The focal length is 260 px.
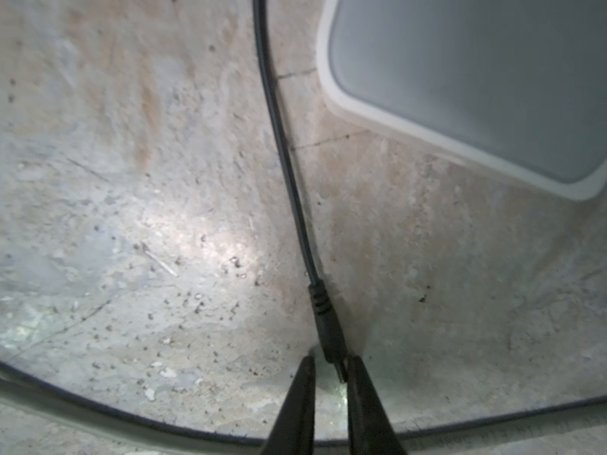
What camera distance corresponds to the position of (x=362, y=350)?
93 mm

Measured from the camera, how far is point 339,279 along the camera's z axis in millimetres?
86

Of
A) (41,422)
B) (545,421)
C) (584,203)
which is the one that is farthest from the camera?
(41,422)

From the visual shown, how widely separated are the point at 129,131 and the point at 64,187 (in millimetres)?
27

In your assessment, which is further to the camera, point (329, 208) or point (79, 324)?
point (79, 324)

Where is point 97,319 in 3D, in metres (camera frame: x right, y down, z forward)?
(-0.072, 0.030, 0.099)

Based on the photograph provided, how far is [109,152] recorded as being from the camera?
0.08 metres

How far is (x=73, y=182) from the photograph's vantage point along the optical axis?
3.37 inches

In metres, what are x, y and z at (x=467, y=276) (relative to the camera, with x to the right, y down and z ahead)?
(0.056, 0.016, 0.082)

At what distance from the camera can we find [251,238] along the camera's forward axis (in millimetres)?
85

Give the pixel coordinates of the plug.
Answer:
[327,331]

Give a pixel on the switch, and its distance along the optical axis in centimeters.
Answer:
(508, 86), 4.8 centimeters

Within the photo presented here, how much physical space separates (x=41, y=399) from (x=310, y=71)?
0.15 metres

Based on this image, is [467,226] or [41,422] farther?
[41,422]

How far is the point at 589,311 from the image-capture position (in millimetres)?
81

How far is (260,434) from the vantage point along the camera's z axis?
10.9 centimetres

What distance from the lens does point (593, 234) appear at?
0.242ft

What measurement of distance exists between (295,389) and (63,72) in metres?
0.11

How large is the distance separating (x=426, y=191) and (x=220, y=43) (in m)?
0.07
